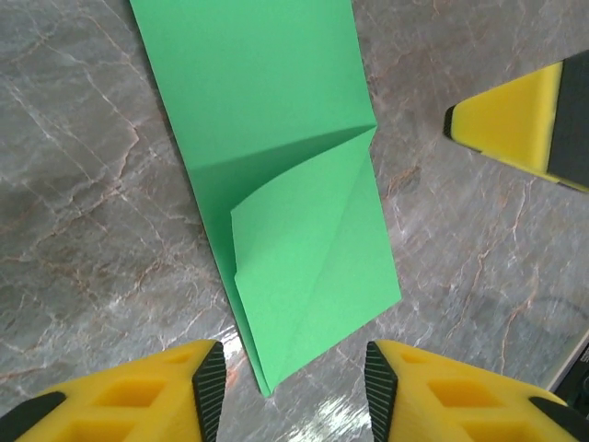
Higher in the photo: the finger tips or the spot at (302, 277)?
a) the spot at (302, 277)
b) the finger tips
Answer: a) the spot at (302, 277)
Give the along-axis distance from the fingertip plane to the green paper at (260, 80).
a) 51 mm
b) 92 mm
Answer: b) 92 mm
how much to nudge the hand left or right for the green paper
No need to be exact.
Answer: 15 mm to the left
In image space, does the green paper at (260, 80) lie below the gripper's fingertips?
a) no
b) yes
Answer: a) no
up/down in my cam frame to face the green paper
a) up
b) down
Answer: a) up
